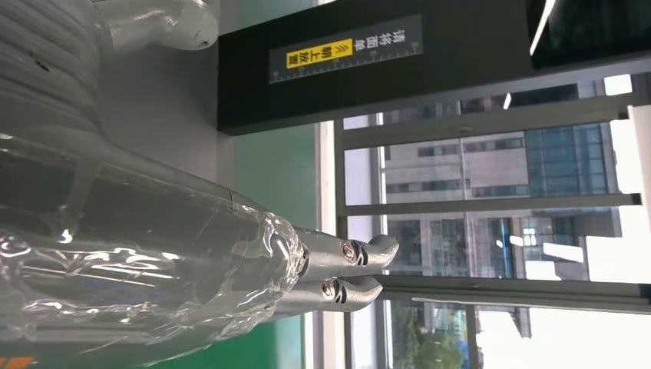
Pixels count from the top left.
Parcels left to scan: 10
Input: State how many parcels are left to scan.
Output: 10 parcels
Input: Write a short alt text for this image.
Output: Plastic-wrapped robot gripper beside a black labelled fixture near large windows.
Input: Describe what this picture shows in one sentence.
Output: A sideways view past a grey gripper wrapped in clear plastic shows a black fixture with a yellow-and-white Chinese label, a green floor, and large windows looking out on buildings.
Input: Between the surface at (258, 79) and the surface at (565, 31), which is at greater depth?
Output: The surface at (258, 79) is more distant.
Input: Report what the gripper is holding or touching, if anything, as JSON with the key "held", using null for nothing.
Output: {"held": null}
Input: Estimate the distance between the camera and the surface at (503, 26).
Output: The surface at (503, 26) sits about 330 millimeters away.
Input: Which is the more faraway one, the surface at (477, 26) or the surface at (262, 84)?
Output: The surface at (262, 84) is the more distant one.
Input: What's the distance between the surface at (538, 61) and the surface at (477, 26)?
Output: About 69 millimeters, straight-line.
